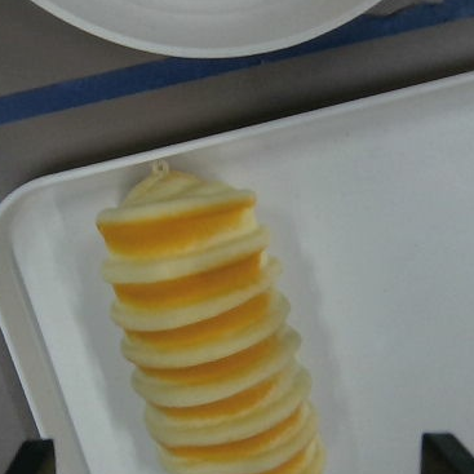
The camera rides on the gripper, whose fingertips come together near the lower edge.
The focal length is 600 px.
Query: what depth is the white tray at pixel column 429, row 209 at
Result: Close to 9.6 inches.
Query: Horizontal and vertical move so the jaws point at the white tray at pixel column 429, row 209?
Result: About 3.4 inches right and 2.4 inches up.
